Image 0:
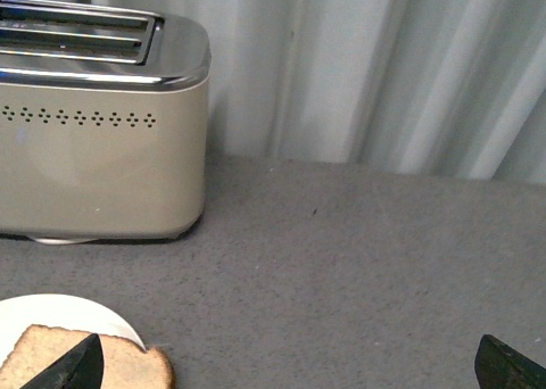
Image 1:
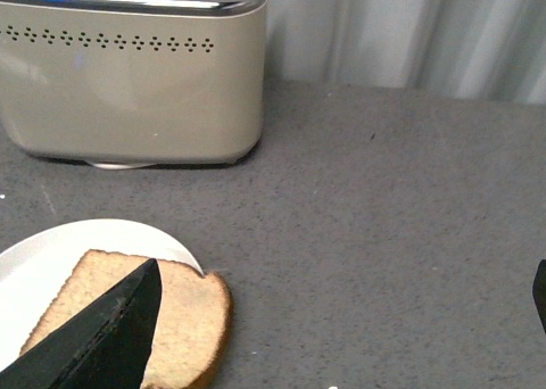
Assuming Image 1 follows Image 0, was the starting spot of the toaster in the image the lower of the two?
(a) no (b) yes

b

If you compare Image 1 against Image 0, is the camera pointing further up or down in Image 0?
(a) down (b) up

b

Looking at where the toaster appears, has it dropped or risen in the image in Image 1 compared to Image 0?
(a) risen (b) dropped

a

